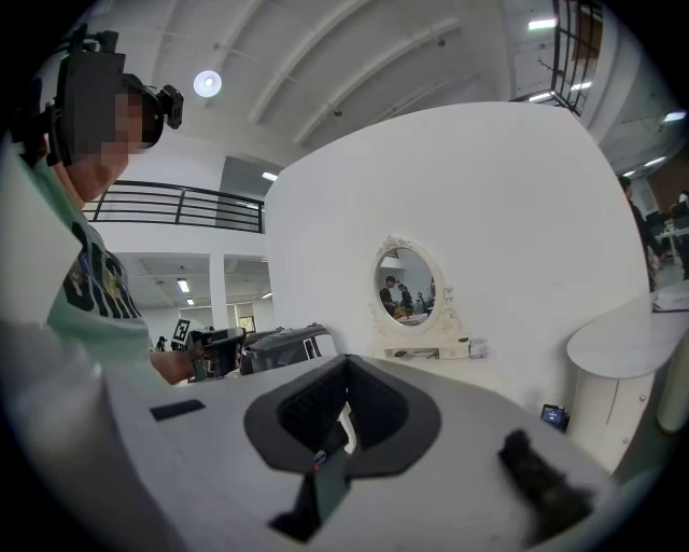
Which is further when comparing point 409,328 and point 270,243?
point 270,243

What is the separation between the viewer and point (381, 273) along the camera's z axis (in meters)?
1.259

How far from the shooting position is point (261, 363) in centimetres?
99.2

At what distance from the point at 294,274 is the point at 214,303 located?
52.87 inches

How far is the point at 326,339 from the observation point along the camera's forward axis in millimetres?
1357

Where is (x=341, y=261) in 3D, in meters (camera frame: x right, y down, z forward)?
(-0.049, -0.135, 1.517)

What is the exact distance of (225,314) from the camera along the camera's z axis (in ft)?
6.871

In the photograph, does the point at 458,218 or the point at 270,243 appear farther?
the point at 270,243

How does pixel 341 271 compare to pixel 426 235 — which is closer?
pixel 426 235

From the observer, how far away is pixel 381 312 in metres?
1.229

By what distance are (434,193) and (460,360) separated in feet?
3.439

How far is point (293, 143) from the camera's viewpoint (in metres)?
4.125

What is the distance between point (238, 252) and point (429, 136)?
9.812 feet

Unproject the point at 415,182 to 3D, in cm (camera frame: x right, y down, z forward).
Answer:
(48.9, -67.0, 102.6)

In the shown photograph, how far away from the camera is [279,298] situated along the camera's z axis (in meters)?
2.465

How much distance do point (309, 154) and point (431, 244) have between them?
82.87 inches

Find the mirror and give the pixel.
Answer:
(407, 283)

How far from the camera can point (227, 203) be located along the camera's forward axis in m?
2.639
